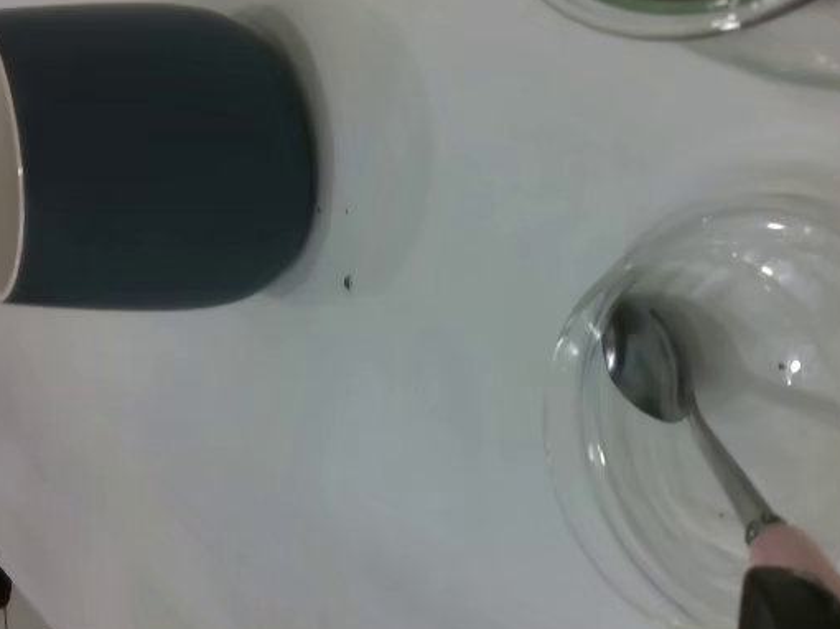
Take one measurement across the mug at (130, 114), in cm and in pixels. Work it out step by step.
True size ~ 8.9 cm
Edge pixels: (130, 4), (130, 310)
Apparent size = 310 - 4 = 306 px
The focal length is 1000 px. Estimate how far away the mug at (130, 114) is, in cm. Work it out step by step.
Distance from the camera = focal length * true size / apparent size = 1000 * 8.9 / 306 = 29.1 cm
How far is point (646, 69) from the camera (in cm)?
21.3
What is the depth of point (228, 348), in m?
0.38
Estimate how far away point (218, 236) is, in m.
0.29
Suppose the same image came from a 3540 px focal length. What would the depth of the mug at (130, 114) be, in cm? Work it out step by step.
Distance from the camera = focal length * true size / apparent size = 3540 * 8.9 / 306 = 103.0 cm
